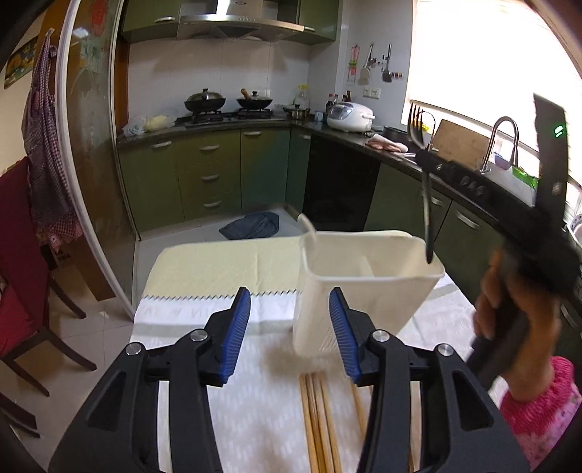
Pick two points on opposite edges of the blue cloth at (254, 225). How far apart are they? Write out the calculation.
True size ~ 46.8 cm
Edges: (221, 228), (278, 223)
Size in pixels = sqrt((278 - 221)**2 + (228 - 223)**2) = 57 px
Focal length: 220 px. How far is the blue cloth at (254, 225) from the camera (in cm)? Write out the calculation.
Depth = focal length * true size / size in pixels = 220 * 46.8 / 57 = 180.6 cm
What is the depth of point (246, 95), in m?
1.358
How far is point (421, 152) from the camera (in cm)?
18.1
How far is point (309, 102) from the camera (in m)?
1.961
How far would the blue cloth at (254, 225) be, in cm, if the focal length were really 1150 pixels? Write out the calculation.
Depth = focal length * true size / size in pixels = 1150 * 46.8 / 57 = 944.2 cm
